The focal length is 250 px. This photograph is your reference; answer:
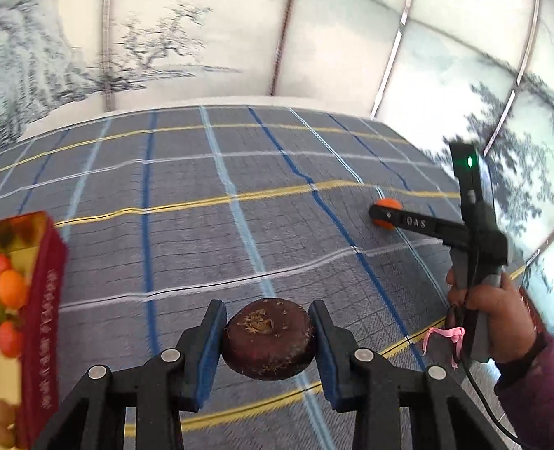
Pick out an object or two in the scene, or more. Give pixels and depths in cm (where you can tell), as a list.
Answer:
- checked cloth [196, 243]: 24.1 cm
- purple sleeve [549, 394]

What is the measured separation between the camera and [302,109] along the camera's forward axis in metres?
0.591

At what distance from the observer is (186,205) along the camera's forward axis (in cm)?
27.6

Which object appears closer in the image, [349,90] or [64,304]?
[64,304]

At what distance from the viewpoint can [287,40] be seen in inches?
24.28

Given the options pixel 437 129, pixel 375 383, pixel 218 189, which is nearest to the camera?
pixel 375 383

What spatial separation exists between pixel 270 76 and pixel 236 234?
2.108 ft

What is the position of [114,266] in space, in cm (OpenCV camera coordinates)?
(-15.3, 3.7, 20.2)

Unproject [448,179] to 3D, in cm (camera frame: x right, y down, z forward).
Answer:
(42.1, -12.0, 51.5)

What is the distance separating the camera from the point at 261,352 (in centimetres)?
8.5

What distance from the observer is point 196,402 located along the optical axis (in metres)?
0.057

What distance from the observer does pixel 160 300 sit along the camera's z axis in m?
0.191

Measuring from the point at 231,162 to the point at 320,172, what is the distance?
0.135 meters

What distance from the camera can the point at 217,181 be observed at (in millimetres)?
316

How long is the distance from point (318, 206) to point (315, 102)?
1.626 ft

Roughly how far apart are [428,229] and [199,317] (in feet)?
0.708

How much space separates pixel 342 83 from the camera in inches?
31.66

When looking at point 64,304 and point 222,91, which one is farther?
point 222,91
